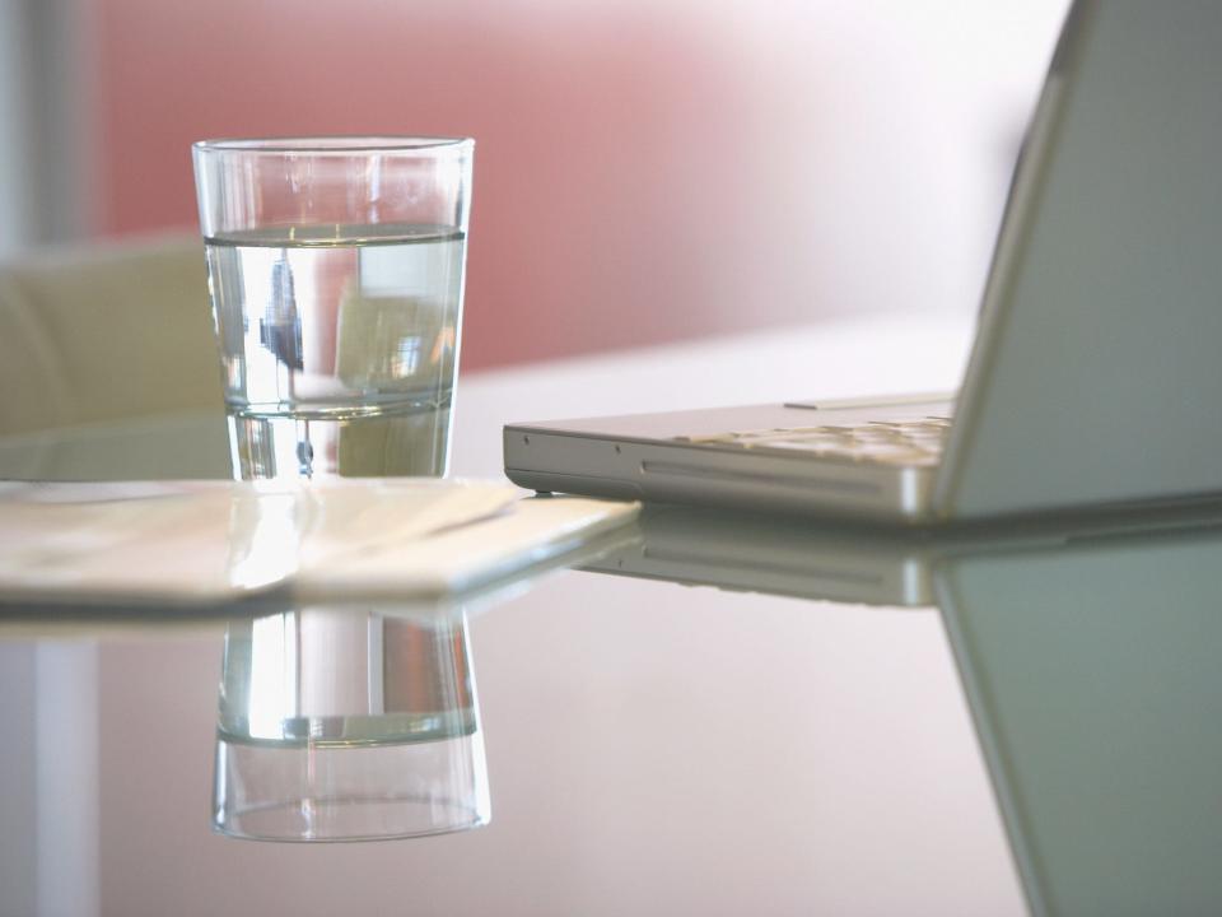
Prompt: Quick one: depth of the glass rim?
Response: 881mm.

Prompt: How long would a straight line from pixel (x=810, y=706) to the glass rim at (x=334, y=144) be?
Response: 289mm.

Prompt: How far away does the glass of water at (x=337, y=299) sit from the point where this was shot?
Response: 878mm.

Prompt: Checking: how far is pixel (x=810, y=706) from my camera right now?
Response: 697mm.

Prompt: distance camera pixel (x=250, y=307)
Response: 882mm.

Prompt: How far does the camera sit from pixel (x=955, y=522)?
Response: 825mm.

Prompt: How far away from the viewer does pixel (x=418, y=415) sit?
Response: 892mm.

